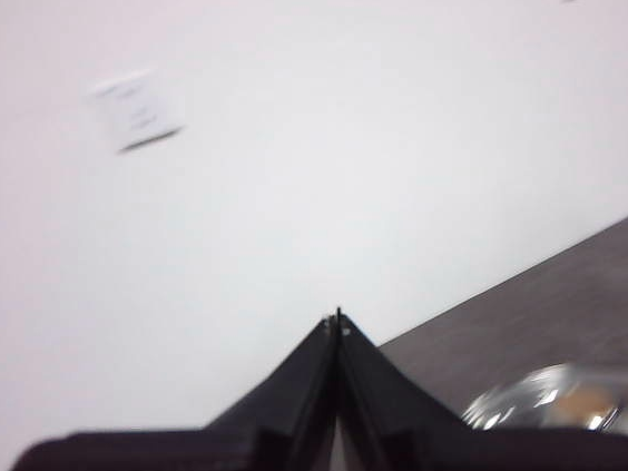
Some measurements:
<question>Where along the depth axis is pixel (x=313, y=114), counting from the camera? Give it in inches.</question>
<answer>33.5 in</answer>
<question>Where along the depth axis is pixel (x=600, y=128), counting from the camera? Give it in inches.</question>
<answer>38.4 in</answer>
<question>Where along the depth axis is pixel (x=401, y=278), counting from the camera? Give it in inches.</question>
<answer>36.6 in</answer>
